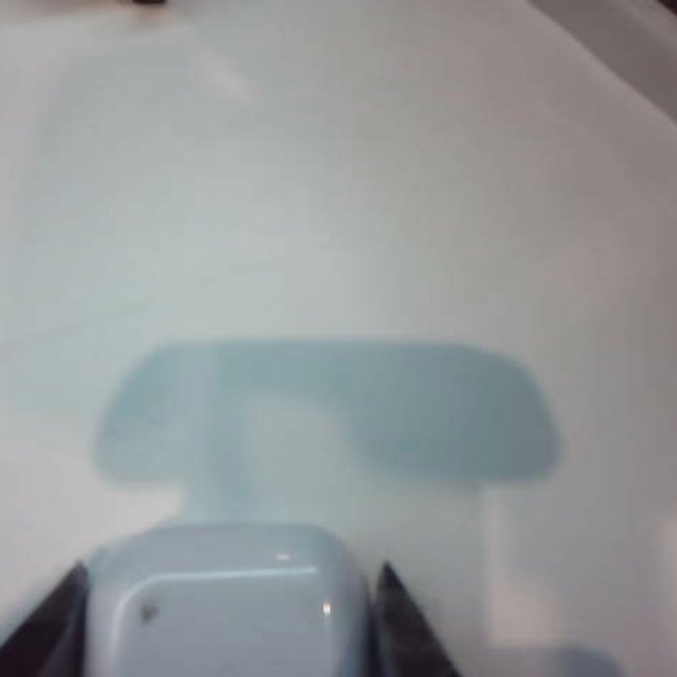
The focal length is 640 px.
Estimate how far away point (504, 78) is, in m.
0.149
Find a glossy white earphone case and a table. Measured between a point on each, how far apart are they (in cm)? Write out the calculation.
Glossy white earphone case: pixel (230, 607), depth ≈ 8.8 cm
Table: pixel (298, 212), depth ≈ 13.4 cm
Gap across the image ≈ 6.4 cm
Depth gap = 13.4 - 8.8 = 4.6 cm
Total distance = sqrt(gap across the image^2 + depth gap^2) = sqrt(6.4^2 + 4.6^2) = 7.9 cm
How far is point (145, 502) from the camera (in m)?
0.112
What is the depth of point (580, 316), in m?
0.130
